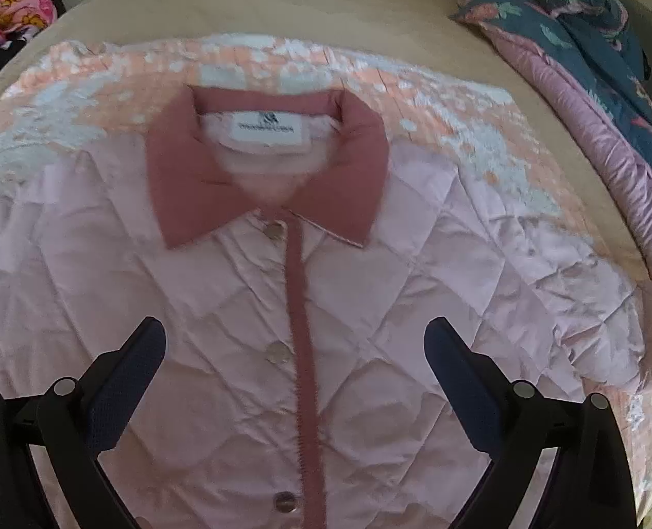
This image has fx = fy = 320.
Query: What is the depth value of the jacket @ (293, 319)?
Result: 8.4 inches
Query: Is distance camera to the orange-and-white floral blanket @ (61, 77) smaller than 10 inches? Answer yes or no.
Result: no
Query: How far away does the beige bed @ (293, 0) sit from the point where this was shot?
Result: 24.3 inches
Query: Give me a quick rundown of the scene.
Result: A pale pink quilted jacket with a darker pink collar is laid out front side up, with two dark gripper fingers above it. Under it is a patterned orange and white cloth on a beige surface. There's a dark teal floral fabric with a shiny pink side at the top right, and a bit of colourful fabric at the top left.
Query: farther from camera: the surface at (534, 193) or the surface at (87, 134)?
Result: the surface at (534, 193)
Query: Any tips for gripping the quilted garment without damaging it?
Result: Pinch a fold of the fabric gently and keep the jaws off the metal snaps so nothing snags.
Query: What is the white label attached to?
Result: the inside of the jacket's neck
